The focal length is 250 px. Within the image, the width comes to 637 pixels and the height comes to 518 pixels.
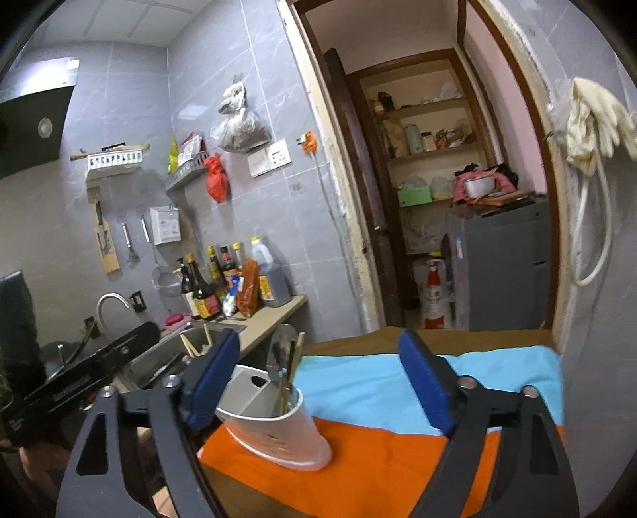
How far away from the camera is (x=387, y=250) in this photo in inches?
54.19

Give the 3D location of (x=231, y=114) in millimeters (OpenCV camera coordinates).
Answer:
(-293, -526, 697)

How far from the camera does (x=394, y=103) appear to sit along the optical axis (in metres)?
1.591

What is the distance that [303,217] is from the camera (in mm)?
791

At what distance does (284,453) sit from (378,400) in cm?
16.2

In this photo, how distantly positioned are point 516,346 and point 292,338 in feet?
1.179

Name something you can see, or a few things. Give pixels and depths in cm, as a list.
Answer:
- cloth (398, 458): 22.1 cm
- caddy (278, 430): 20.7 cm

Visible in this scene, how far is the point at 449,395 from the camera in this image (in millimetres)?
68

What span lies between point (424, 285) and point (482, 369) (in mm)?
1426

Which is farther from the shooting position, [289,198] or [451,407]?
[289,198]

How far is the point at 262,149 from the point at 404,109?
140.8 centimetres

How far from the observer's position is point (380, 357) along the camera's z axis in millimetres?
398

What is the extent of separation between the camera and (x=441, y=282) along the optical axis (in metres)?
1.502

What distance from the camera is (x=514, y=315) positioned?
2.833 ft

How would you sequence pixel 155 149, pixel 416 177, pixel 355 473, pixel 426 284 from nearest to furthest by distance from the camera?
pixel 355 473 < pixel 155 149 < pixel 426 284 < pixel 416 177

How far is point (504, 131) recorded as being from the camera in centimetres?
103.6

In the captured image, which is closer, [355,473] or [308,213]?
[355,473]

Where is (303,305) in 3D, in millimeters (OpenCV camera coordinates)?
(-49, 146, 908)
